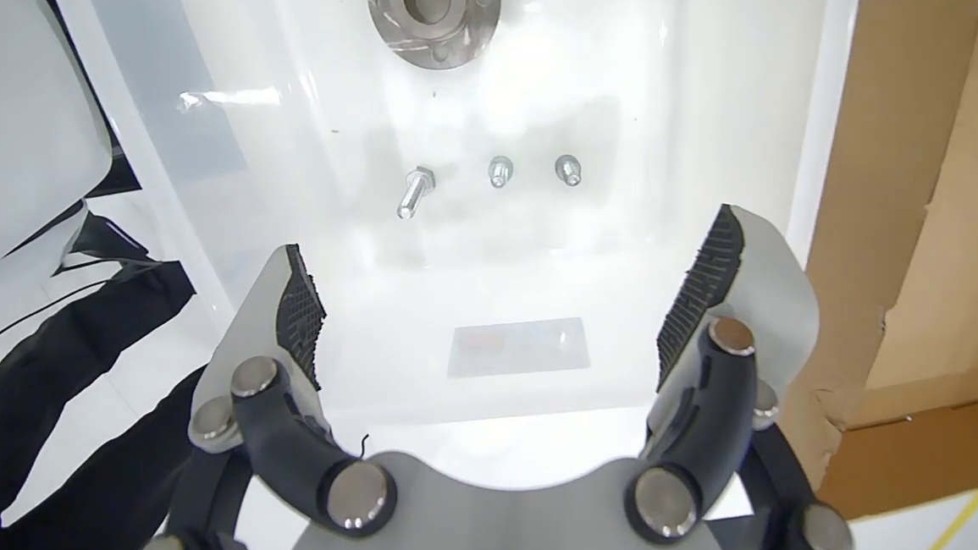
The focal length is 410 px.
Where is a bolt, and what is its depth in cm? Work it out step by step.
Pixel: (421, 181)
Endpoints: (409, 218), (425, 168)
Apparent size = √((425 − 409)² + (218 − 168)²) = 52 px
Actual size ≈ 2.7 cm
Distance from the camera = focal length × actual size / apparent size = 410 × 2.7 / 52 = 21.3 cm
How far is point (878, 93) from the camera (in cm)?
16.1
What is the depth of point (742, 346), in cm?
7.7
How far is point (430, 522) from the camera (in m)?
0.055
